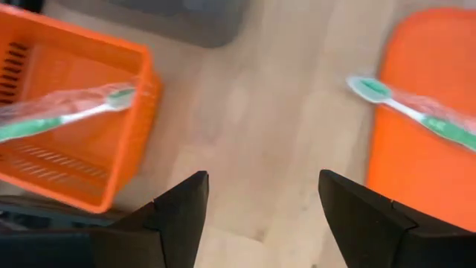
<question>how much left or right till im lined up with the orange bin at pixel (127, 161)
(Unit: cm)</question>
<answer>It comes to 9.0 cm to the left.</answer>
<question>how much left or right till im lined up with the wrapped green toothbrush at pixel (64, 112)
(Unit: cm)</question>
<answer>It comes to 14.4 cm to the left.</answer>
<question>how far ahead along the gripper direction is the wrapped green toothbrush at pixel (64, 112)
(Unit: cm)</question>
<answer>About 7.9 cm along the axis.</answer>
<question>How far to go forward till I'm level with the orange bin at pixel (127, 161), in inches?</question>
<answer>The orange bin at pixel (127, 161) is 2.2 in ahead.</answer>
